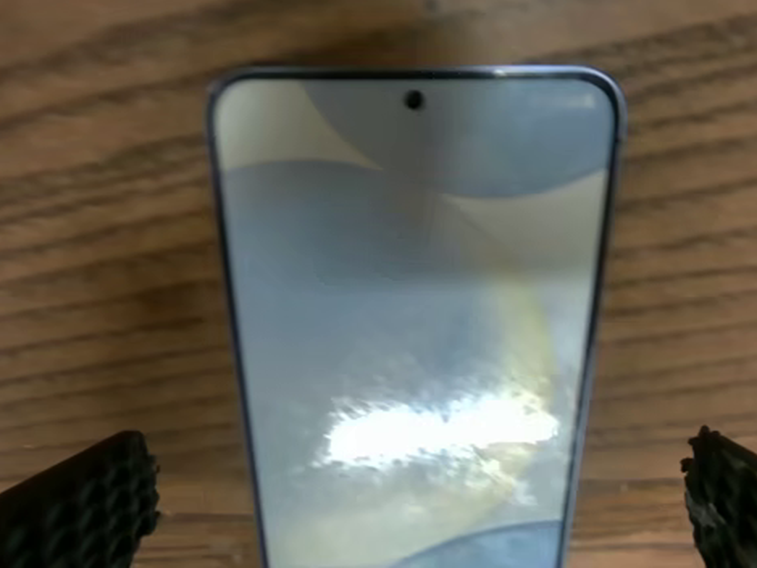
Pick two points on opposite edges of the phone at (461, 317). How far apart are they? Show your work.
Physical span ≈ 8.0 cm
Edges: (231, 317), (594, 317)
Span in pixels = 594 − 231 = 363 px
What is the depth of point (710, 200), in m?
0.109
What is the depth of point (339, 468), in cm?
12.7
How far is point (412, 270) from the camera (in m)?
0.111
